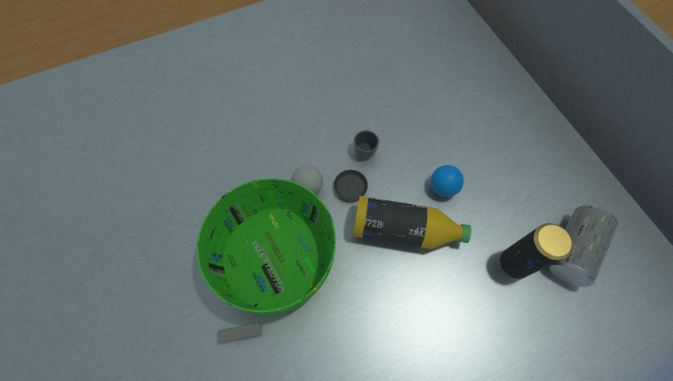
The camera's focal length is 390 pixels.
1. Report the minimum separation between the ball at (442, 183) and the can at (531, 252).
121 mm
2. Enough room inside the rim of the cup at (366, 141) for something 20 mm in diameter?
yes
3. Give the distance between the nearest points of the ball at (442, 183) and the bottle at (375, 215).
35 mm
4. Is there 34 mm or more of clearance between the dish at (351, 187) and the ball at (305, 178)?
no
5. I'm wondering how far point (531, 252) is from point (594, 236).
139 mm
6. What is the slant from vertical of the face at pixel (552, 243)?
90 degrees
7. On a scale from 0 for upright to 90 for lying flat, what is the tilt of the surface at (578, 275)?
1 degree
